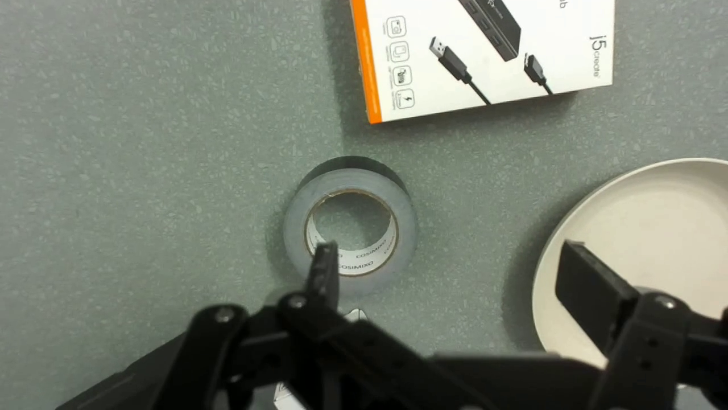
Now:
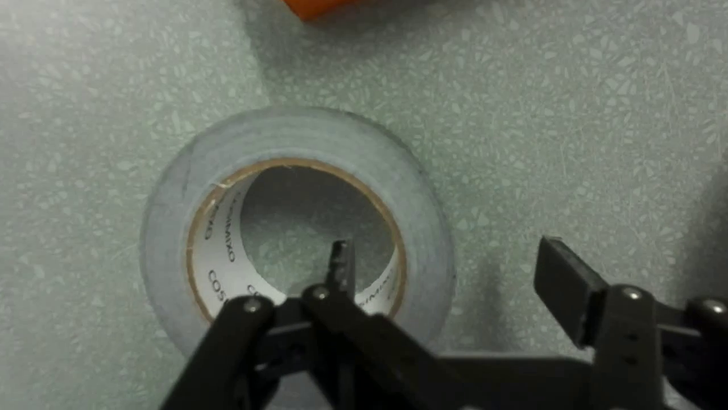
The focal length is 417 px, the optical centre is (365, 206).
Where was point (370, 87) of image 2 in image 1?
[392, 154]
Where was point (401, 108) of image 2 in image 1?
[405, 166]
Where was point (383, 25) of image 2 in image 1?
[405, 127]
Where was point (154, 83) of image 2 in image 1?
[287, 129]
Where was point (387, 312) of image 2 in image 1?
[385, 258]
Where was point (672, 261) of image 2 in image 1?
[510, 256]
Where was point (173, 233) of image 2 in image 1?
[302, 210]
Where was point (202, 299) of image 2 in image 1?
[307, 240]
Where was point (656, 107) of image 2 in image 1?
[515, 189]
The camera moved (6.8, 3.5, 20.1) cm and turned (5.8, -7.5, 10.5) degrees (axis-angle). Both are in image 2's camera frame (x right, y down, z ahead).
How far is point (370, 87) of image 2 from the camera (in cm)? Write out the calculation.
Match in image 1: (392, 154)
Lens distortion: small
Without the rotation = (392, 154) rotated by (-5.8, 7.5, -10.5) degrees = (441, 187)
Shift in y = 187 - 87 = 100 px
Pixels from centre = 187 - 206 = -19 px
Depth = (focal length * move down - pixels from centre * move ahead) / shift = (417 * 3.5 - (-19) * 20.1) / 100 = (1459.5 - (-381.9)) / 100 = 1841.4 / 100 = 18.4 cm
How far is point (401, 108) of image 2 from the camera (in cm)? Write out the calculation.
Match in image 1: (405, 166)
Lens distortion: small
Without the rotation = (405, 166) rotated by (-5.8, 7.5, -10.5) degrees = (456, 196)
Shift in y = 196 - 108 = 88 px
Pixels from centre = 196 - 206 = -10 px
Depth = (focal length * move down - pixels from centre * move ahead) / shift = (417 * 3.5 - (-10) * 20.1) / 88 = (1459.5 - (-201)) / 88 = 1660.5 / 88 = 18.9 cm
